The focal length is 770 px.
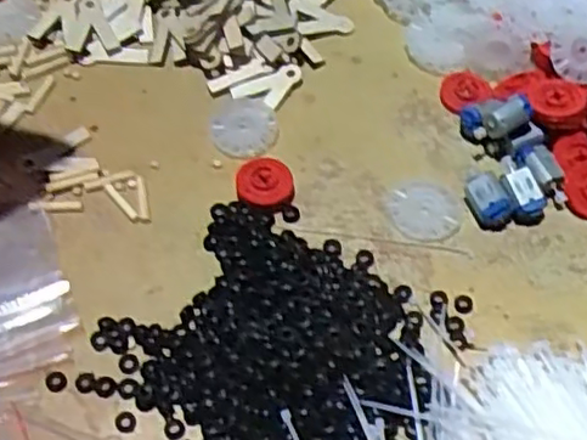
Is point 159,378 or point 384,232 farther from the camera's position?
point 384,232

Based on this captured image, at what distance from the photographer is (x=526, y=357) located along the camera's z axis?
1.266 ft

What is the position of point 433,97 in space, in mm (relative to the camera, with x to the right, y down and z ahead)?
(88, -77, 484)

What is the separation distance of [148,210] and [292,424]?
15.1 centimetres

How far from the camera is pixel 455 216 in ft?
1.430

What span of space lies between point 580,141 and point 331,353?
20.2cm

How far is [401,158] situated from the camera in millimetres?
460

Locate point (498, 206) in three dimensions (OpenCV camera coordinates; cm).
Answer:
(11.3, -0.8, 42.3)

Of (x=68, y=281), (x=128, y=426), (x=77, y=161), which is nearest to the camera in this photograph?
(x=128, y=426)

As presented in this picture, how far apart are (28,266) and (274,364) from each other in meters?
0.150

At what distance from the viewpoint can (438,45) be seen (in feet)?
1.640

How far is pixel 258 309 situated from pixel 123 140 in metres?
0.147

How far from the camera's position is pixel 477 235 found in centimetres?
43.4

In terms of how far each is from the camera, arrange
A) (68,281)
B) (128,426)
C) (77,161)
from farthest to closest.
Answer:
1. (77,161)
2. (68,281)
3. (128,426)

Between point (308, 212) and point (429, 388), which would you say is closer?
point (429, 388)

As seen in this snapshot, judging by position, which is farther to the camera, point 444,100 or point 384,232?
point 444,100

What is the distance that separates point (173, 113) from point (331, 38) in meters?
0.116

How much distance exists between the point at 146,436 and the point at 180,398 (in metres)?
0.024

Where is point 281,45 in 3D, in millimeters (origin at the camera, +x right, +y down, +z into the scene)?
(-8, -110, 488)

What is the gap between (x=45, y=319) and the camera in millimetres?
406

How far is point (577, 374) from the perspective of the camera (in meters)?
0.380

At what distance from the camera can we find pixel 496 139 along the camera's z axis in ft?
1.465

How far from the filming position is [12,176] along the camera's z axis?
1.471 feet
